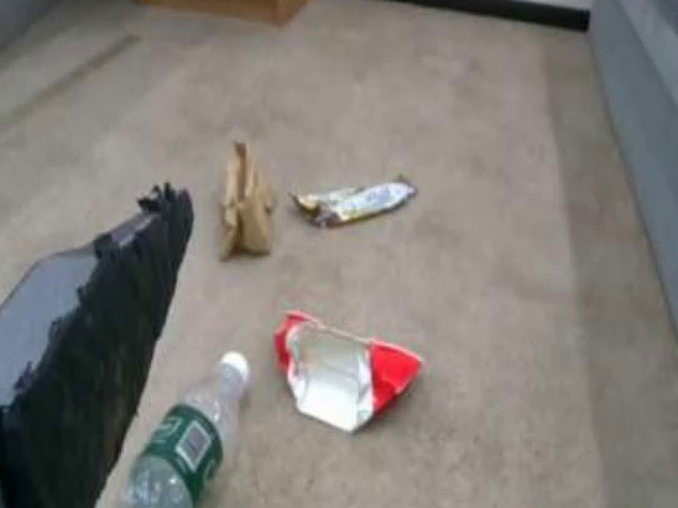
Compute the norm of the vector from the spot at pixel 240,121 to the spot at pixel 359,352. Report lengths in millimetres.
Approx. 618 millimetres.
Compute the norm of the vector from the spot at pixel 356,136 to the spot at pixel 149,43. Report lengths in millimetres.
Approx. 587 millimetres.
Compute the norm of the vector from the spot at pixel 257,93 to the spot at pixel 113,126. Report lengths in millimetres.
Approx. 282 millimetres.
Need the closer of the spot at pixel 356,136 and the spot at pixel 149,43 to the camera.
The spot at pixel 356,136.
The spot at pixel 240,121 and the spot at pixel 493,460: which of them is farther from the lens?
The spot at pixel 240,121.
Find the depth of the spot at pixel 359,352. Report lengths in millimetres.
Approx. 610 millimetres.
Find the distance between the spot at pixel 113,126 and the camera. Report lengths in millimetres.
Approx. 1098 millimetres.
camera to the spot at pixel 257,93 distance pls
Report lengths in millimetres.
Approx. 1233 millimetres.
